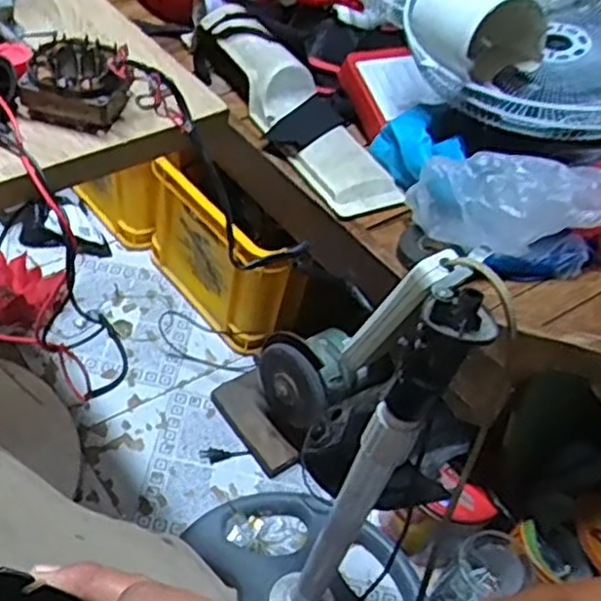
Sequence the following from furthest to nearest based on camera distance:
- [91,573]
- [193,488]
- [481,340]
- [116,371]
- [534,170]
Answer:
[116,371], [193,488], [534,170], [481,340], [91,573]

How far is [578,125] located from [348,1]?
1.575ft

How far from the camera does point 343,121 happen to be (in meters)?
1.251

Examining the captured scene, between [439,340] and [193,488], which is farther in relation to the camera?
[193,488]

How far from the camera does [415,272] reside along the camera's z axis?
0.585m

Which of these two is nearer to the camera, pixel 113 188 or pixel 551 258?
pixel 551 258

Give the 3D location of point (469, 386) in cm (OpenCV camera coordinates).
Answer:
(22.2, 11.8, 102.0)

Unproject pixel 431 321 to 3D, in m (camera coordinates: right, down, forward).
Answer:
(0.090, 0.017, 0.537)

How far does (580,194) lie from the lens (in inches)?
38.16

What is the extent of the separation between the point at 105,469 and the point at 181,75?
0.752 m

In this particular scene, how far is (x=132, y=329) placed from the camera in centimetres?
139.2

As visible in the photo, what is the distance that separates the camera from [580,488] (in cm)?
116.6

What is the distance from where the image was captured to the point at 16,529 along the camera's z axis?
47.5 cm

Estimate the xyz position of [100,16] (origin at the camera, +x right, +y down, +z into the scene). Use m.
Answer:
(-0.186, -0.260, 0.691)

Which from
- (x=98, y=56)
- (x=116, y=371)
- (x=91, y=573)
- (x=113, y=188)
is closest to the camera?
(x=91, y=573)

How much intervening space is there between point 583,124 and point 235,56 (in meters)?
0.535

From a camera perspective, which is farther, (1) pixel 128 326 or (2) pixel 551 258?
(1) pixel 128 326

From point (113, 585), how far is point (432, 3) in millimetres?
989

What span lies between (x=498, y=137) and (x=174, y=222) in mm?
604

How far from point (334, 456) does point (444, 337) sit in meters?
0.314

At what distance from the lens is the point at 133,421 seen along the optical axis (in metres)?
1.258

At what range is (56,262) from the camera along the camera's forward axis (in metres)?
1.426

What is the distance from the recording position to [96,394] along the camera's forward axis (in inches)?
50.79
